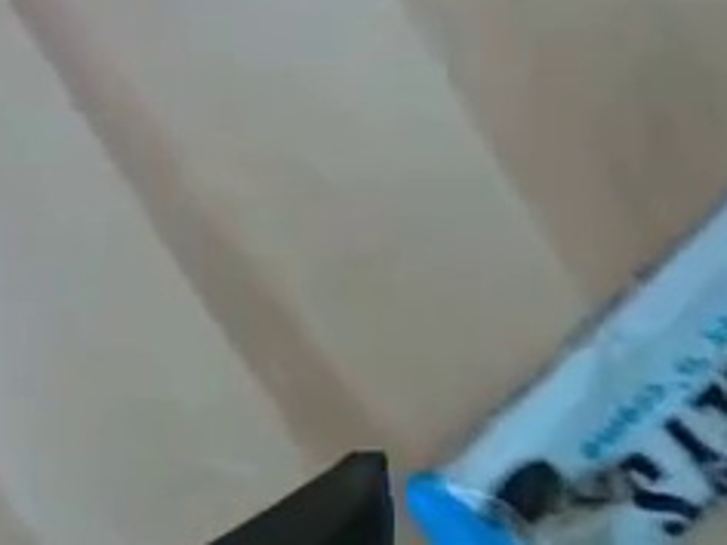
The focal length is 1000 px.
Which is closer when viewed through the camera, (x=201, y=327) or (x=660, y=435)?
(x=660, y=435)

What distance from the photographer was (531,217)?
131mm

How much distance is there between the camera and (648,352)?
12.0cm

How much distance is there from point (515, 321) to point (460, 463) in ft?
0.067

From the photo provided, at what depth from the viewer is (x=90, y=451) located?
150 millimetres

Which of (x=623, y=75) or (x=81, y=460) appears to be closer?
(x=623, y=75)

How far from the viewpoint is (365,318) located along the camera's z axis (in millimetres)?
138

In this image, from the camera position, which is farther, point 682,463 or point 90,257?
point 90,257

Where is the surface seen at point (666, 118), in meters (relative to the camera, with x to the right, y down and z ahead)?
(0.039, -0.020, 0.125)

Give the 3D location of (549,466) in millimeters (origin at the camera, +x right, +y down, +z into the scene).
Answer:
(24, 24, 123)

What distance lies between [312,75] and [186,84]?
1.7cm

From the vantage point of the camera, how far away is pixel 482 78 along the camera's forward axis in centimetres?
13.0

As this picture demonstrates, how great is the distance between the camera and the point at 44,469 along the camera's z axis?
0.152 m

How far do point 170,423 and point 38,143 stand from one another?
0.139 ft

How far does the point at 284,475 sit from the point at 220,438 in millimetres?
10

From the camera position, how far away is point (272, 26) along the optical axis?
0.136 m

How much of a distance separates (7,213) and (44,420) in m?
0.030

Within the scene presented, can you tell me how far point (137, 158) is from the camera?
143 millimetres

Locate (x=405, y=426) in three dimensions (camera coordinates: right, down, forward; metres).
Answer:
(0.006, 0.021, 0.138)

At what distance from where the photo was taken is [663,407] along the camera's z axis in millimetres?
119
